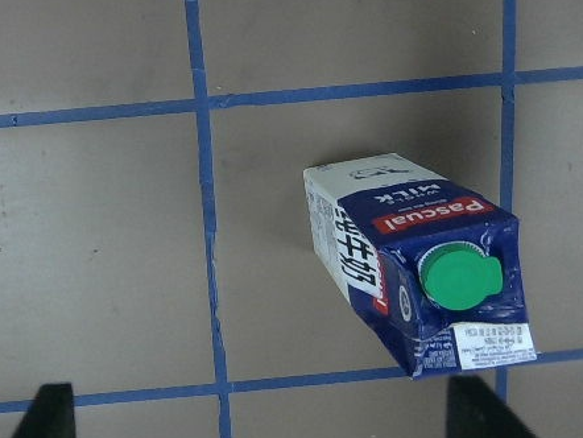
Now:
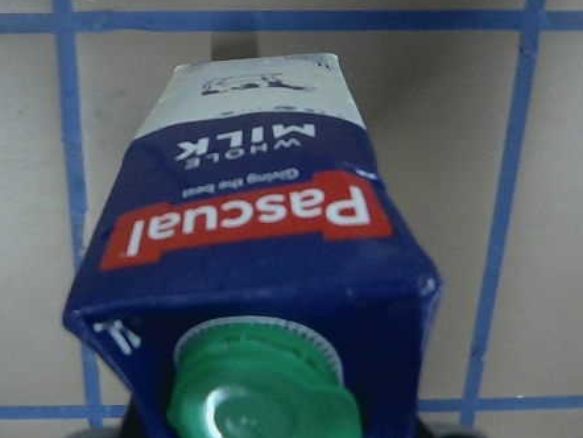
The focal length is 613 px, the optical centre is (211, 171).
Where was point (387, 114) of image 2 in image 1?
[418, 148]
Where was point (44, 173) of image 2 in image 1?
[187, 207]
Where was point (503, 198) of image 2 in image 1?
[505, 201]
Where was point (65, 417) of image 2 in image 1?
[201, 394]
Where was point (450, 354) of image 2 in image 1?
hidden
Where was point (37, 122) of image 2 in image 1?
[183, 171]
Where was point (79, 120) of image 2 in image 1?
[211, 168]
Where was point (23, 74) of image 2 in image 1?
[174, 140]
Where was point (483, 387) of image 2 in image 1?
hidden
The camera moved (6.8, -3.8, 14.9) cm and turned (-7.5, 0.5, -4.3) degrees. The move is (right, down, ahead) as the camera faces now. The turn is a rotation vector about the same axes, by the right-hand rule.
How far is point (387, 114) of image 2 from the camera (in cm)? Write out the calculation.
In image 1: (418, 148)
Lens distortion: small
Corrected for the turn = (418, 148) rotated by (7.5, -0.5, 4.3) degrees = (419, 83)
Parallax in x = 419 - 387 = 32 px
Pixels from centre = 419 - 211 = 208 px
Depth = (focal length * move right - pixels from centre * move ahead) / parallax = (613 * 6.8 - 208 * 14.9) / 32 = (4168.4 - 3099.2) / 32 = 1069.2 / 32 = 33.4 cm
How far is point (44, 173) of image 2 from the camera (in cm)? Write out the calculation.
In image 1: (187, 207)
Lens distortion: small
Corrected for the turn = (187, 207) rotated by (7.5, -0.5, 4.3) degrees = (182, 125)
Parallax in x = 182 - 44 = 138 px
Pixels from centre = 182 - 211 = -29 px
Depth = (focal length * move right - pixels from centre * move ahead) / parallax = (613 * 6.8 - (-29) * 14.9) / 138 = (4168.4 - (-432.1)) / 138 = 4600.5 / 138 = 33.3 cm
